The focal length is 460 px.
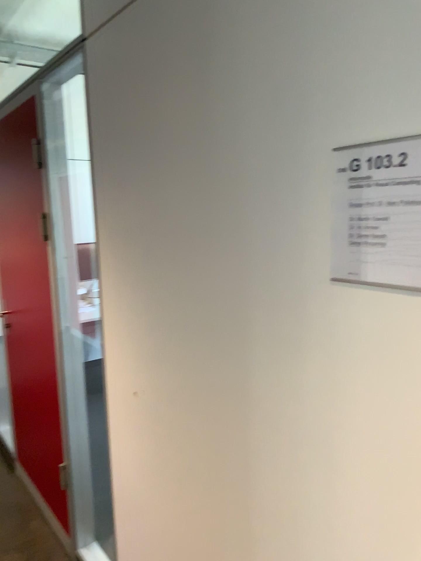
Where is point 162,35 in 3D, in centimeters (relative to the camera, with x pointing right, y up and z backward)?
(-11, 58, -112)

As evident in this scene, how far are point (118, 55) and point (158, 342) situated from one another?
81 cm

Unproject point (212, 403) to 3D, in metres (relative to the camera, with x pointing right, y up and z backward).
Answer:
(0.01, -0.31, -1.10)

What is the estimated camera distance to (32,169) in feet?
7.09

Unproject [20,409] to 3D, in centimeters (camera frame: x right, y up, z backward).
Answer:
(-112, -80, -273)

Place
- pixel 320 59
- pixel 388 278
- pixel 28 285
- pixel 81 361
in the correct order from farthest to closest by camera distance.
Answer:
pixel 28 285, pixel 81 361, pixel 320 59, pixel 388 278

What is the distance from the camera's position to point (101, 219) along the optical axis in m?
1.49

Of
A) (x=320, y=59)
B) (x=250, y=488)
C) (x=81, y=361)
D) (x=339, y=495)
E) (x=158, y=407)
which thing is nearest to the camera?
(x=320, y=59)

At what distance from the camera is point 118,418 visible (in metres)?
1.57

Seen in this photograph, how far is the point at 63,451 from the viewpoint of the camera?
211cm

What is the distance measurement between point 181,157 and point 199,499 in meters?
0.86

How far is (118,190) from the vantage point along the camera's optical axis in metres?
1.38

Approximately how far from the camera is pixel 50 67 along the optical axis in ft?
6.00

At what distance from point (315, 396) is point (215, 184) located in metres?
0.48

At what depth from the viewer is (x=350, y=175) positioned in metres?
0.72

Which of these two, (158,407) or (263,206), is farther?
(158,407)

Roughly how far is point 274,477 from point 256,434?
0.09 m

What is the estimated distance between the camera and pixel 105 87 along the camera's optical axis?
1372mm

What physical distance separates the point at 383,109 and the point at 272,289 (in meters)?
0.37

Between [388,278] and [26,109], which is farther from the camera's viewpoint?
[26,109]

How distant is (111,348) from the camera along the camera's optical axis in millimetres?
1540

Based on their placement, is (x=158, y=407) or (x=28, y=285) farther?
(x=28, y=285)

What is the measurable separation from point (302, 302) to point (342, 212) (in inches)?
7.1
